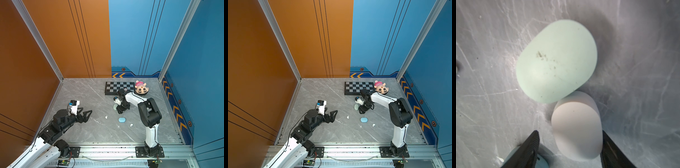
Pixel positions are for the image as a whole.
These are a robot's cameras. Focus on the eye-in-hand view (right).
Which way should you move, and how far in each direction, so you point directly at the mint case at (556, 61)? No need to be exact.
left 0.01 m, up 0.07 m

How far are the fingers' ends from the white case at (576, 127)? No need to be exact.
approximately 0.03 m

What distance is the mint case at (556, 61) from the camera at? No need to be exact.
approximately 0.06 m

